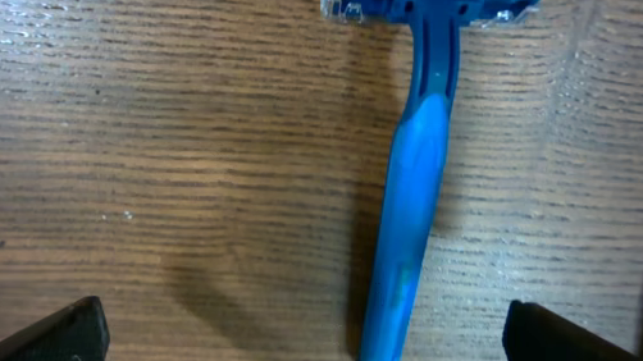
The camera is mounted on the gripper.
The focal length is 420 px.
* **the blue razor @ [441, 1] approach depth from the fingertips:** 12 millimetres
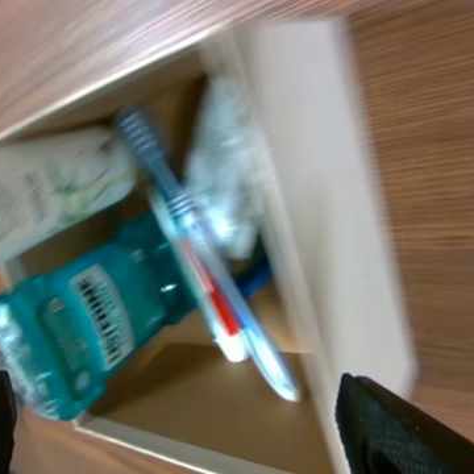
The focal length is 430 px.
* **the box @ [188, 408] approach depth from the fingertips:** 119 millimetres
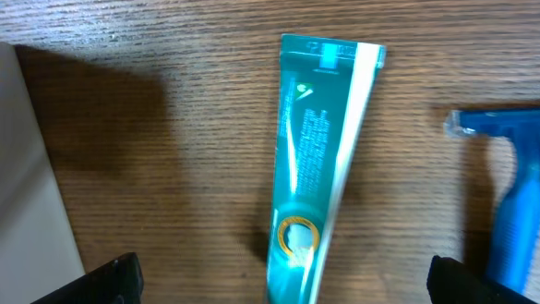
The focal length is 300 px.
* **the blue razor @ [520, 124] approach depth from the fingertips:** 19 millimetres
